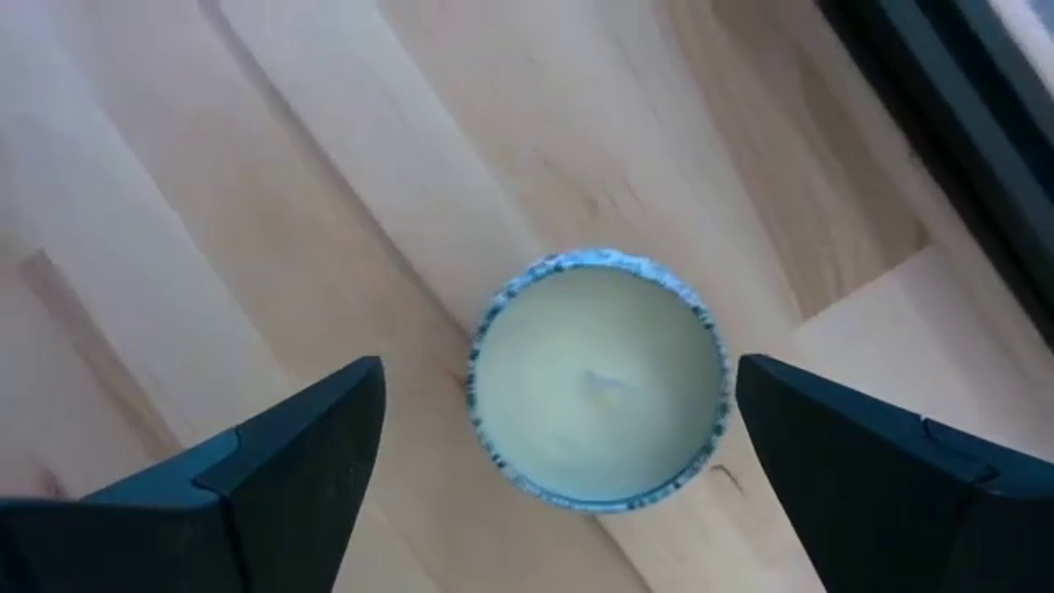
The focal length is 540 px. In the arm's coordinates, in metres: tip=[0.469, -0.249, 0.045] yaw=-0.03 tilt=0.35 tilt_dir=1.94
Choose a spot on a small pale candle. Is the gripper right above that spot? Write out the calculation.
Small pale candle: at (596, 378)
Where the gripper would land: (578, 371)
Offset right in the image ≈ 0.004 m
Offset up in the image ≈ -0.001 m
Image right, in the arm's axes = (cos(yaw), sin(yaw)) = (cos(-0.03), sin(-0.03)) = (1.000, -0.030)
Image up, in the arm's axes = (-sin(yaw), cos(yaw)) = (0.030, 1.000)
Move = offset right · image right + offset up · image up = 0.004 · (1.000, -0.030) + (-0.001) · (0.030, 1.000) = (0.004, -0.001) m
Goal = tip + move = (0.469, -0.249) + (0.004, -0.001) = (0.473, -0.250) m
Length of the move = √(0.004² + (-0.001)²) = 0.004 m
Lined up (within 0.02 m)? 0.004 < 0.02, so yes
